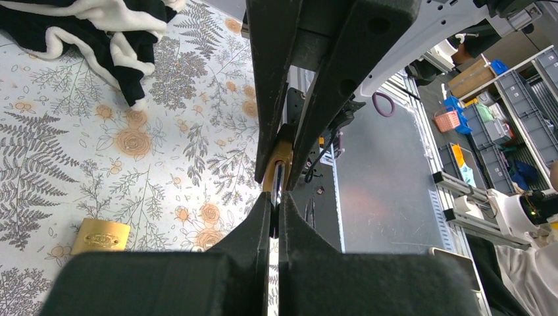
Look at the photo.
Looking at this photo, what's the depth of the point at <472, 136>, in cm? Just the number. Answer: 342.2
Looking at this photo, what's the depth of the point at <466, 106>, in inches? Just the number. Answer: 140.8
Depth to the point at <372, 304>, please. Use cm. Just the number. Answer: 3.0
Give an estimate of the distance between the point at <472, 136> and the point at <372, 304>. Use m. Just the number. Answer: 4.127
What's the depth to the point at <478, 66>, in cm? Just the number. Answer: 360.3
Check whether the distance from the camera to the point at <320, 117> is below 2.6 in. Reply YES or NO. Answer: NO
